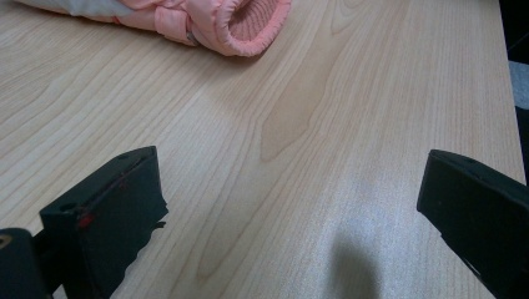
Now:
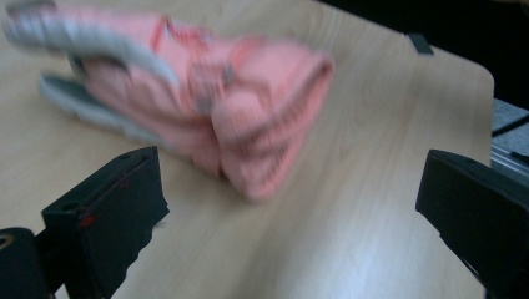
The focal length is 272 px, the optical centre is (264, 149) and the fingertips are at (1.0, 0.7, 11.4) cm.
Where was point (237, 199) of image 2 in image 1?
[223, 60]
